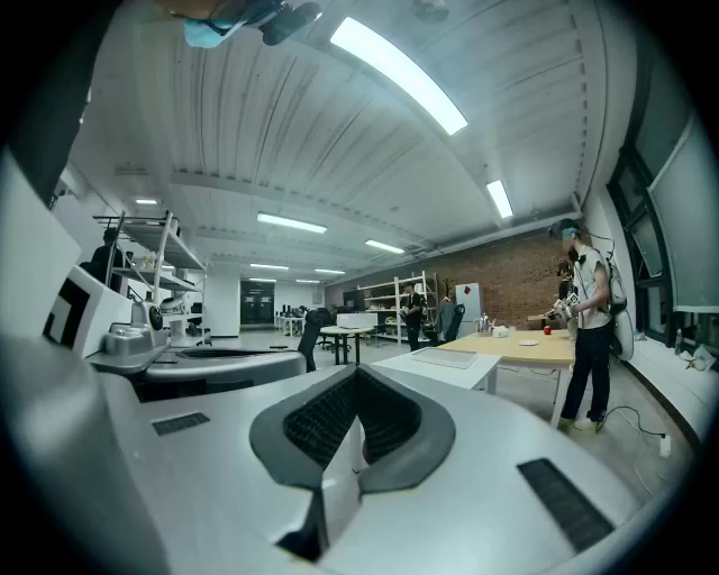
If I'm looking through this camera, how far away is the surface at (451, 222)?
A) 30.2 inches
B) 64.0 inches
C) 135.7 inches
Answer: C
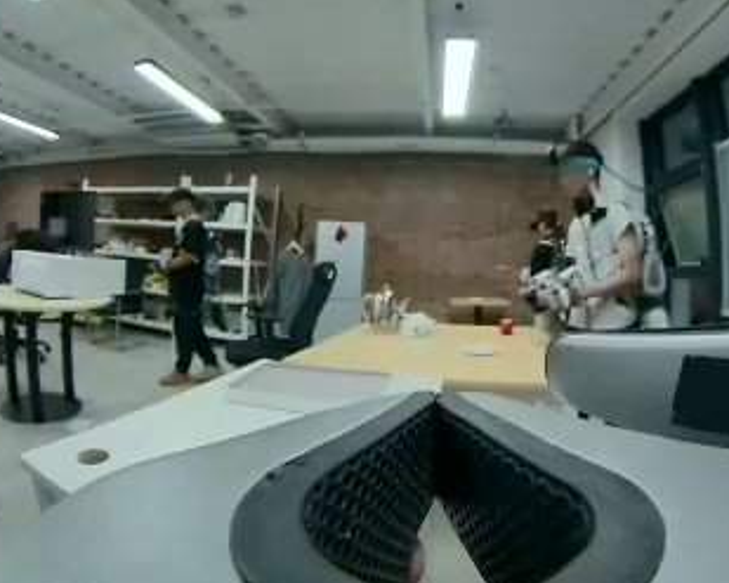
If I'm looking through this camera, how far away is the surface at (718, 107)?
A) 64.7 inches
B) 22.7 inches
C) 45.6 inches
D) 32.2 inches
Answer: A
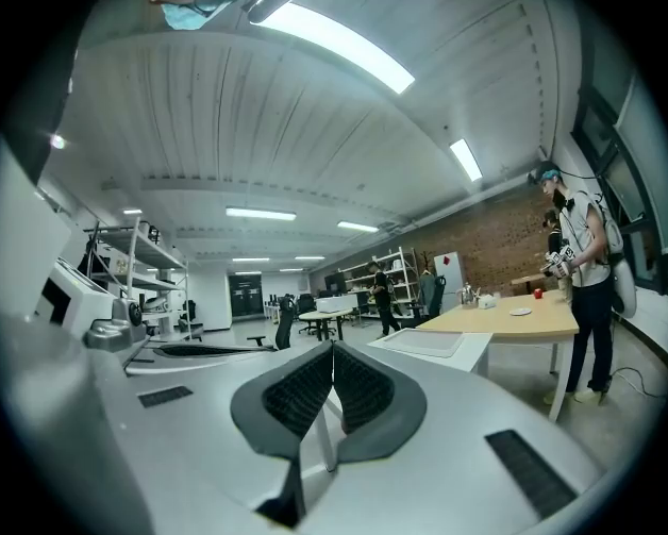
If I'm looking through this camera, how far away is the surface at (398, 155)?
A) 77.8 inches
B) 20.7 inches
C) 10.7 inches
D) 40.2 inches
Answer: A
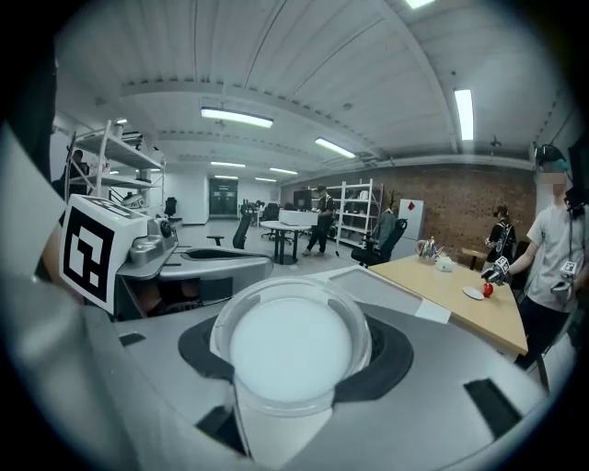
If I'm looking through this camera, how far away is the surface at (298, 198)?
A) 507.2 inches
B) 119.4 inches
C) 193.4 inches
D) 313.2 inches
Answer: C
